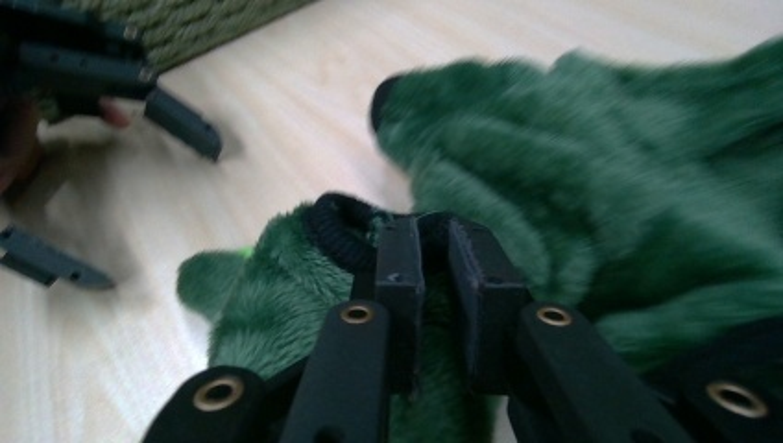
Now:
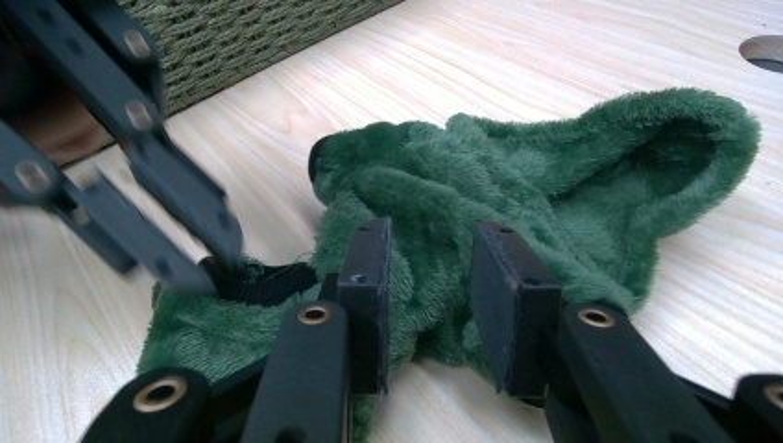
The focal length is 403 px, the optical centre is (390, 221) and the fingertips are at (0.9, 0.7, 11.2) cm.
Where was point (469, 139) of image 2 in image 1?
[592, 85]
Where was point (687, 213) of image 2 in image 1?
out of view
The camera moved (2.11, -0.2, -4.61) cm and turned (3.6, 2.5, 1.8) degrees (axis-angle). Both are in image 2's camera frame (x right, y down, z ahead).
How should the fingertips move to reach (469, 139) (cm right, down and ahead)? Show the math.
Same point in image 1: (592, 85)
Lens distortion: small
Corrected for the turn = (592, 85) rotated by (-3.6, -2.5, -1.8) degrees = (563, 109)
Disparity in x = 563 − 469 = 94 px
Pixels from centre = 563 − 390 = 173 px
Depth = (focal length × move right − pixels from centre × move ahead) / disparity = (403 × 2.11 − 173 × (-4.61)) / 94 = (850.33 − (-797.53)) / 94 = 1647.86 / 94 = 17.5 cm
Right of the camera = (x − centre x) × depth / focal length = (469 − 390) × 17.5 / 403 = 3.4 cm
Down from the camera = (y − centre y) × depth / focal length = (139 − 221) × 17.5 / 403 = -3.6 cm
From the fingertips = (right, down, depth) − fingertips = (3.4, -3.6, 17.5) − (0.9, 0.7, 11.2) = (2.5, -4.3, 6.3) cm
If I closed now, would that point be between the fingertips? no
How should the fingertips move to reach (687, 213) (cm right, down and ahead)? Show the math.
Same point in image 1: out of view, so can't triangulate
Depth ≈ 16.8 cm
Right of the camera = (x − centre x) × depth / focal length = (687 − 390) × 16.8 / 403 = 12.4 cm
Down from the camera = (y − centre y) × depth / focal length = (213 − 221) × 16.8 / 403 = -0.3 cm
From the fingertips = (right, down, depth) − fingertips = (12.4, -0.3, 16.8) − (0.9, 0.7, 11.2) = (11.5, -1.0, 5.6) cm
If I closed now, would that point be between the fingertips? no
